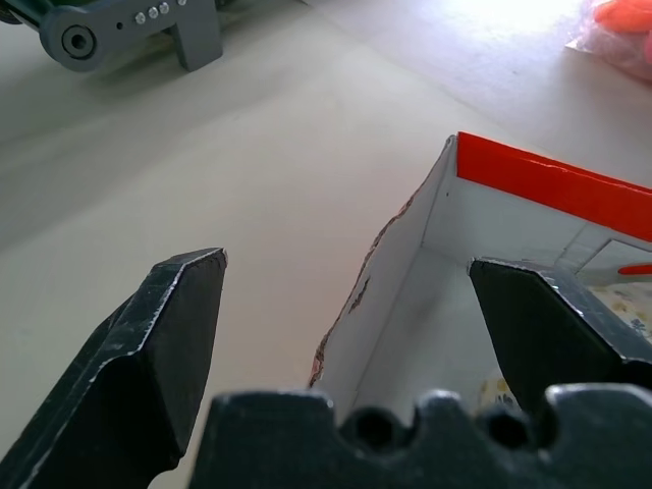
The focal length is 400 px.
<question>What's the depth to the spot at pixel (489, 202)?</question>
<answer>19.3 cm</answer>
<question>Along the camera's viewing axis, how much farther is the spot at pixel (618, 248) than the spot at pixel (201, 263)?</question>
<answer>9.5 cm</answer>
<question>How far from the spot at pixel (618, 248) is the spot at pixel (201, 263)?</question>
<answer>18.4 cm</answer>
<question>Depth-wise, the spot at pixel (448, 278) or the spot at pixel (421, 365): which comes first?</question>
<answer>the spot at pixel (421, 365)</answer>
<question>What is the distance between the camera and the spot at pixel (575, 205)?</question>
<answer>17.5 cm</answer>
